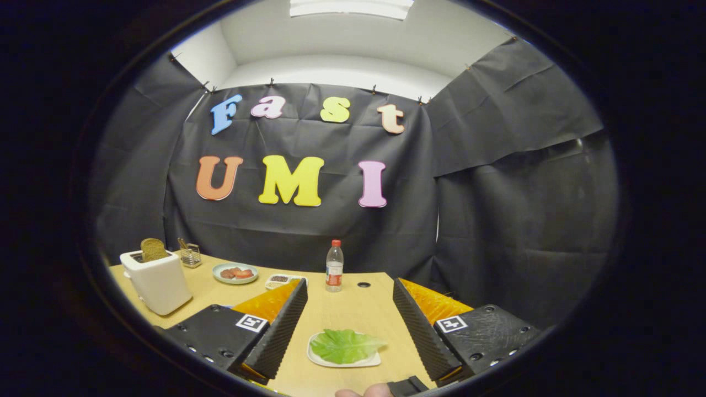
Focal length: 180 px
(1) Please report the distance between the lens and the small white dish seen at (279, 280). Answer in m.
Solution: Approximately 0.595 metres.
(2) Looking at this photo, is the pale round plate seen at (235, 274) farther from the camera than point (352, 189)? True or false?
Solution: False.
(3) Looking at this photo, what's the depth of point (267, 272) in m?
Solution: Approximately 0.679 metres.
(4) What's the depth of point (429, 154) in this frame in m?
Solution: Approximately 1.079 metres.
